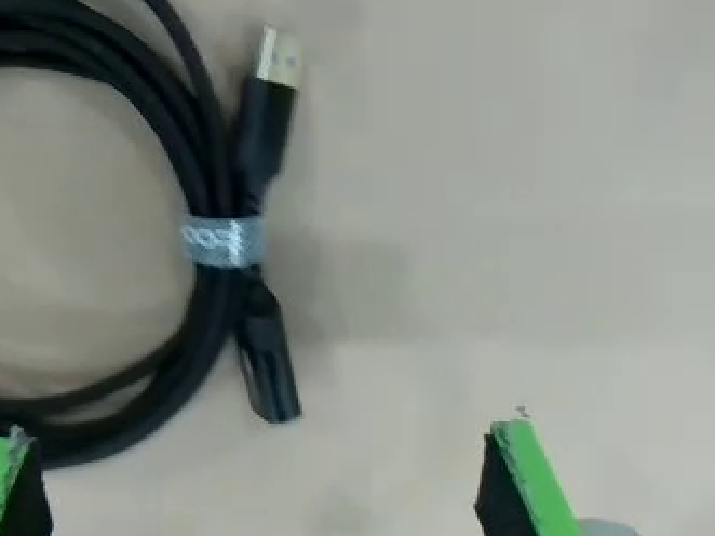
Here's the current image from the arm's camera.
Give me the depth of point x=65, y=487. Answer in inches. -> 8.7in.
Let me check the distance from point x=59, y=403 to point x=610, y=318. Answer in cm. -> 15.6cm.
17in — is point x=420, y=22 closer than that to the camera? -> Yes.
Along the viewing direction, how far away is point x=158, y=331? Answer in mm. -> 207mm.
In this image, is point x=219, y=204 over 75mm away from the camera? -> Yes.
